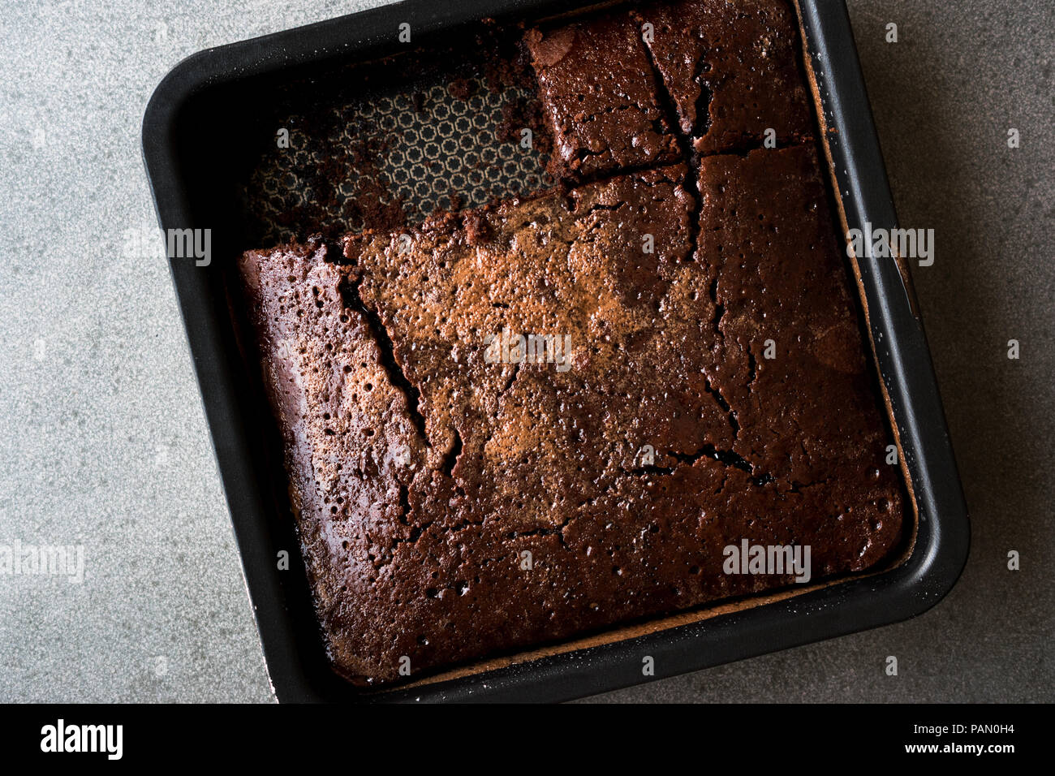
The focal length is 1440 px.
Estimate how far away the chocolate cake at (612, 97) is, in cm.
47.9
